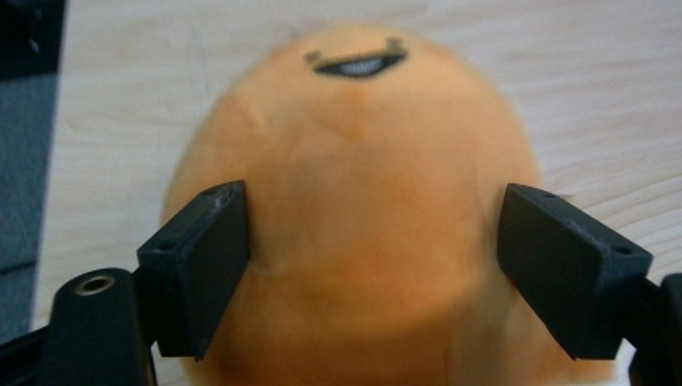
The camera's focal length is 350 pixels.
* **the surface at (x=478, y=251) / the surface at (x=608, y=335) distance:** 4.9cm.
* **the surface at (x=608, y=335) range from camera:** 6.9cm.
* **closer to viewer the surface at (x=155, y=192) vs the surface at (x=472, y=50):** The surface at (x=155, y=192).
* **estimated depth of the surface at (x=478, y=251):** 11.6cm.
* **the surface at (x=565, y=185) depth:** 18.4cm.
* **depth excess of the surface at (x=232, y=198) over the surface at (x=148, y=279):** 3.3cm.
